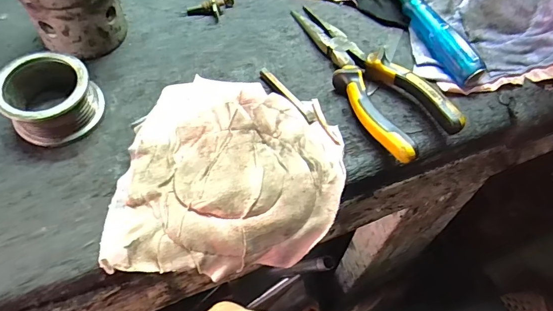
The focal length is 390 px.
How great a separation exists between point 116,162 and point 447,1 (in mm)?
333

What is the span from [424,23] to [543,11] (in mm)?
109

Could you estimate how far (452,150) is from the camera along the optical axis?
324 millimetres

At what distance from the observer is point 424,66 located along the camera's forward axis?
1.153 feet

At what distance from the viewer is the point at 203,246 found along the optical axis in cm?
26.6

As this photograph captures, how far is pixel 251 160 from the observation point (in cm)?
28.5

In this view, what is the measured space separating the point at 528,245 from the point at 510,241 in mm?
47

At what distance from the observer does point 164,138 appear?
303 millimetres

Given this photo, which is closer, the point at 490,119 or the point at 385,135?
the point at 385,135

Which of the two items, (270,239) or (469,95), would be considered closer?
(270,239)

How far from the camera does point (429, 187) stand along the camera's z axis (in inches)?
14.58

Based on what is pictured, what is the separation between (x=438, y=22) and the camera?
34.6 centimetres

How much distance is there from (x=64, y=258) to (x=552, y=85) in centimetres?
41.9

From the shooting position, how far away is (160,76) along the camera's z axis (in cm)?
34.7

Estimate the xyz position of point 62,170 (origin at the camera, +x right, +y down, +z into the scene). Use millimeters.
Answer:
(-154, 11, 300)

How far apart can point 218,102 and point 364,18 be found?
0.587ft

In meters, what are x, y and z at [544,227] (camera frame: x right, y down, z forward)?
(0.767, 0.207, 1.057)

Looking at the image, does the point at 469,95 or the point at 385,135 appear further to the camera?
the point at 469,95

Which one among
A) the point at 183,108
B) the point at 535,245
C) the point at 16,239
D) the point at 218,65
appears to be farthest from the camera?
the point at 535,245

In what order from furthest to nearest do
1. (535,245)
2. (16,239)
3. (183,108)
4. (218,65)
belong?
(535,245) > (218,65) > (183,108) > (16,239)

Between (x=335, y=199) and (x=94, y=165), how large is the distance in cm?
18.0

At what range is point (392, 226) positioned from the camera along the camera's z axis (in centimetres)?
42.6

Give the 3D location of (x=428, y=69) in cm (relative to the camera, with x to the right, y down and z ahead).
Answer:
(14.0, -7.9, 34.9)
